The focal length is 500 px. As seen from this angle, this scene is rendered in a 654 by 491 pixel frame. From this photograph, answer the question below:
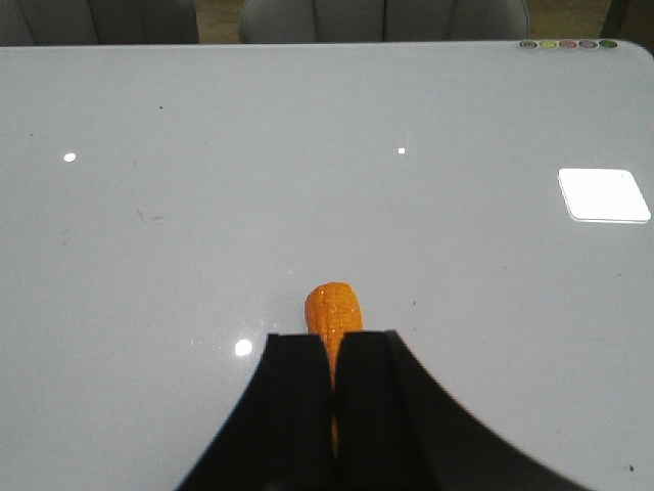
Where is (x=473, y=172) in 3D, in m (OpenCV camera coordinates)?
(0.165, -0.067, 0.555)

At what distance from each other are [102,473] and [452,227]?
0.360m

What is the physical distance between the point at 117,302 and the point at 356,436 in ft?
1.368

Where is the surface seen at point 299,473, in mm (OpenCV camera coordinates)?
(-3, 34, 72)

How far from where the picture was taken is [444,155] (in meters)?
0.577

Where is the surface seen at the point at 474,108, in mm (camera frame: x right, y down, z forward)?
(191, -158, 640)

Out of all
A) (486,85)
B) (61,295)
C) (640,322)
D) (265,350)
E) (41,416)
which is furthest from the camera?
(486,85)

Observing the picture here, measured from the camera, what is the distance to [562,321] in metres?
0.419

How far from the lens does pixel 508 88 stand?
0.669 meters

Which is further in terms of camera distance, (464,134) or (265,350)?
(464,134)

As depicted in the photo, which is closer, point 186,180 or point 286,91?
point 186,180

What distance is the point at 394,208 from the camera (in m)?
0.521

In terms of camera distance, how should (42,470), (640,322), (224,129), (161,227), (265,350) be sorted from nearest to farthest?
(265,350) → (42,470) → (640,322) → (161,227) → (224,129)

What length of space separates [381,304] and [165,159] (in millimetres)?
324

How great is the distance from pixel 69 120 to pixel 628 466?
69.9 cm

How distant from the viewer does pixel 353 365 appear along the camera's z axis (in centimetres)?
10.3

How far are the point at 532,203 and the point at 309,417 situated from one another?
48.7 centimetres

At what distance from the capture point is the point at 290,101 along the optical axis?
67.2 centimetres

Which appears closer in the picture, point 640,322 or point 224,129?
point 640,322

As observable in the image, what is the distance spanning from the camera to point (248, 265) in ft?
1.564

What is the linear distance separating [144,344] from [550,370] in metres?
0.325

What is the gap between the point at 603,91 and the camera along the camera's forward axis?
0.652m

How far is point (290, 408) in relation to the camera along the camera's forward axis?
3.43 inches
